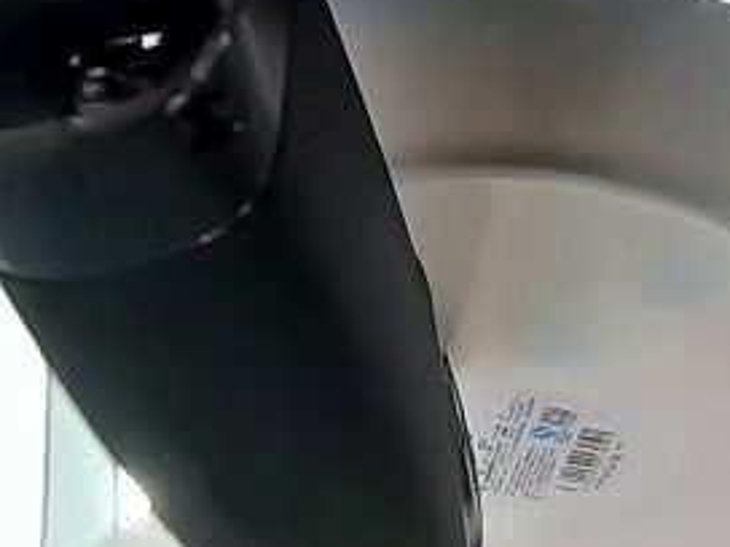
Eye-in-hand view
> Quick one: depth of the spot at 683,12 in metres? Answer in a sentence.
The depth is 0.129 meters.
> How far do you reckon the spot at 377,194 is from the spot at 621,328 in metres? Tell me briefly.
approx 0.095 meters
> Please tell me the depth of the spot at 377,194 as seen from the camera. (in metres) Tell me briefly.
About 0.069 meters from the camera.
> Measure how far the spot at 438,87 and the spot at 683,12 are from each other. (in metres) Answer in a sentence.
They're about 0.044 meters apart.
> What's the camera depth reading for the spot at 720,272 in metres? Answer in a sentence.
Its depth is about 0.138 meters.
